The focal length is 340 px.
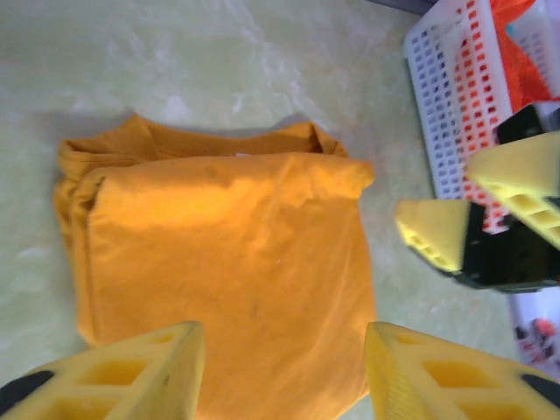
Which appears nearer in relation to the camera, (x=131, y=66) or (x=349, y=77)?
(x=131, y=66)

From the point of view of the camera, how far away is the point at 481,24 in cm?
32.3

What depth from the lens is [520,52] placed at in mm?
453

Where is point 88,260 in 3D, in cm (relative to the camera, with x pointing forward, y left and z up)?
(17.4, 9.7, -2.6)

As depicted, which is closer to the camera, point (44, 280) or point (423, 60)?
point (44, 280)

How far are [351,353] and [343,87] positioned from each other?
247 millimetres

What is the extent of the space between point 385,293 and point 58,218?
0.952 feet

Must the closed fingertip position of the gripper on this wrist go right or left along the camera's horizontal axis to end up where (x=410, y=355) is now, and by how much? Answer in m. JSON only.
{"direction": "right", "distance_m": 0.026}

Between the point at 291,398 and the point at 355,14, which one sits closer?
the point at 291,398

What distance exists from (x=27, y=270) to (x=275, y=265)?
143mm

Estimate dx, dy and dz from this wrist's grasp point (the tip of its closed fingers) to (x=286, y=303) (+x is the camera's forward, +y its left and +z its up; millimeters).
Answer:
(148, -4, -36)

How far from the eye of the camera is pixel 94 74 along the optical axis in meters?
0.201

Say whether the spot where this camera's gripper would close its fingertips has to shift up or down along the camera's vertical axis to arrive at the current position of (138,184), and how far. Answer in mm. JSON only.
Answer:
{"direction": "up", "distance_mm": 42}

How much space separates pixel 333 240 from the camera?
0.284 metres

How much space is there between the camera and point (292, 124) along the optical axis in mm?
294

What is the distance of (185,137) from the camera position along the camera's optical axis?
9.05 inches

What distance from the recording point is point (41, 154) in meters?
0.181

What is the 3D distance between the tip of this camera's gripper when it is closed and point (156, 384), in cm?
4.1

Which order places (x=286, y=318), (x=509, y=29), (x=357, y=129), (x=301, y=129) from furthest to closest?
(x=509, y=29) > (x=357, y=129) > (x=301, y=129) > (x=286, y=318)

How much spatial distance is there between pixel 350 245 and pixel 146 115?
0.615 feet

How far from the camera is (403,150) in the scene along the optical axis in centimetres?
39.5

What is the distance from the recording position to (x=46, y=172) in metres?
0.182

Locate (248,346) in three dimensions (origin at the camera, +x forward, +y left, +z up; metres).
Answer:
(0.219, 0.020, -0.087)

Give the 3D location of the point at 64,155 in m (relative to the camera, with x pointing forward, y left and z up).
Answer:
(0.168, 0.107, 0.027)

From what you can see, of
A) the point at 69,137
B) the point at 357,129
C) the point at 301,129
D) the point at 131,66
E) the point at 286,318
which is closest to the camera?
the point at 69,137

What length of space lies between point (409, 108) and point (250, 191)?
0.284m

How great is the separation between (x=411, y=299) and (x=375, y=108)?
21.1cm
